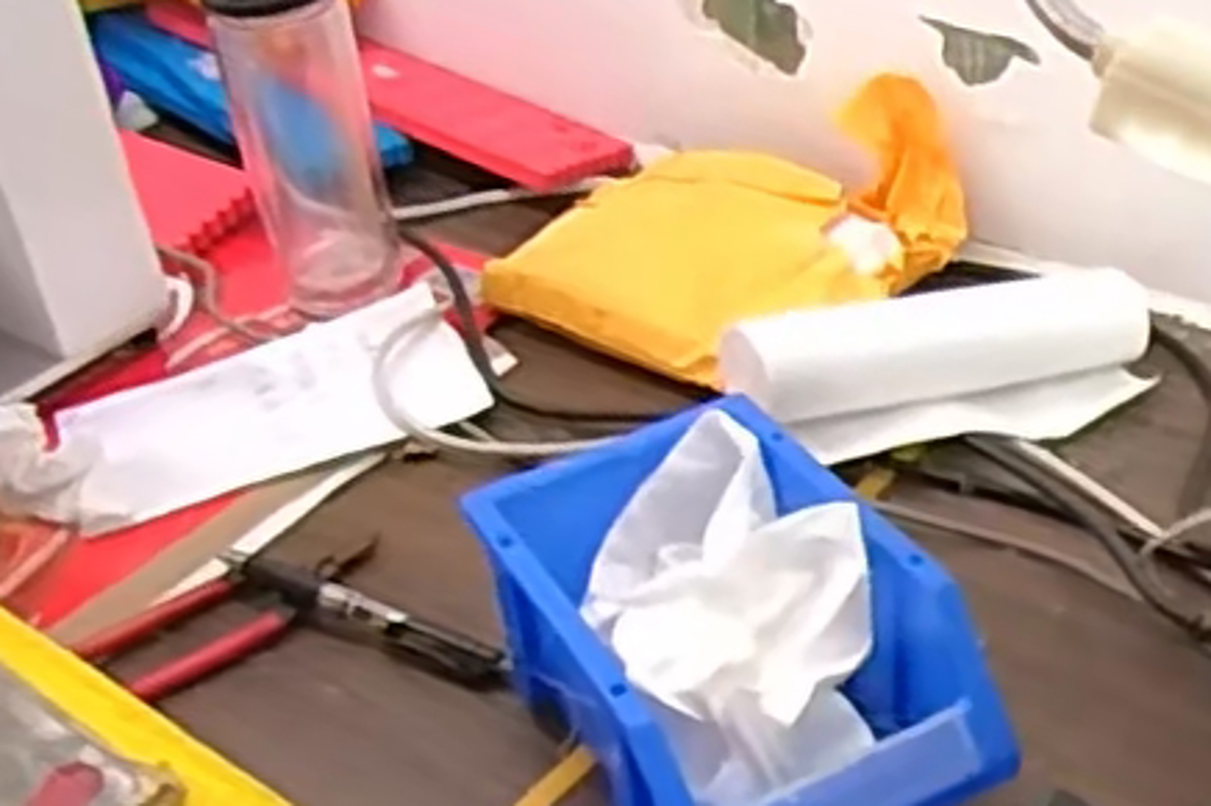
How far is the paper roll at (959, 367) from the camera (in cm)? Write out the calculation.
Edge pixels: (721, 387), (1150, 321)
Physical size ≈ 19.2 cm
Size in the image = √((1150 - 721)² + (387 - 321)²) = 434 px
Focal length ≈ 1620 px
Depth = focal length × physical size / size in the image = 1620 × 19.2 / 434 = 71.7 cm
